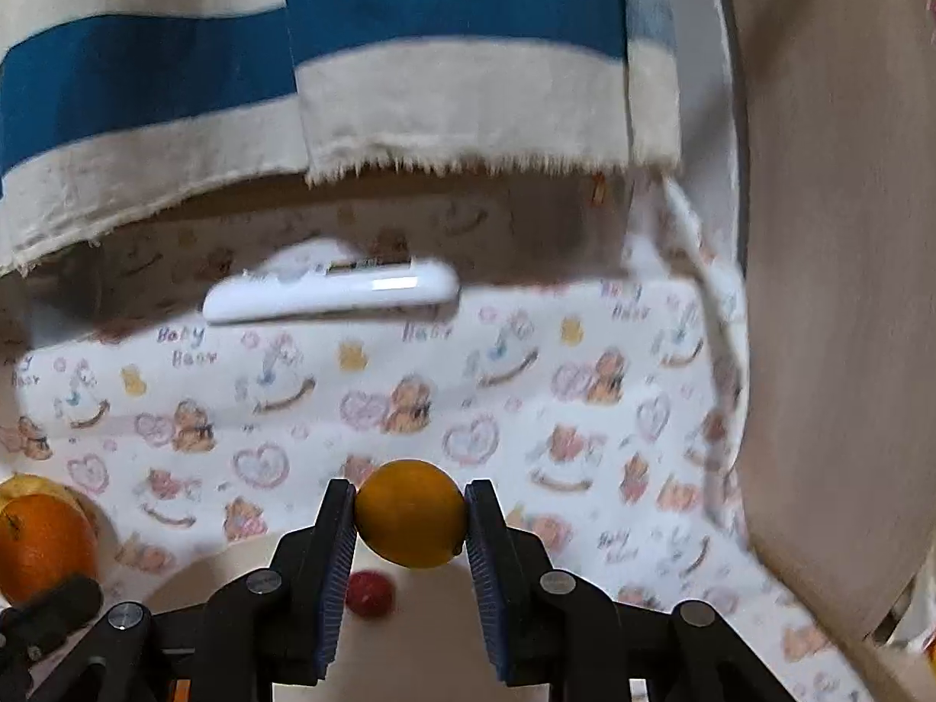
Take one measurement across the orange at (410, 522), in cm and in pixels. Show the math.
Physical span ≈ 2.9 cm
Edges: (410, 460), (410, 567)
Span in the image = 567 − 460 = 107 px
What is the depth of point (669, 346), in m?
0.283
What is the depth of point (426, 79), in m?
0.157
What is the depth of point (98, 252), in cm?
26.3
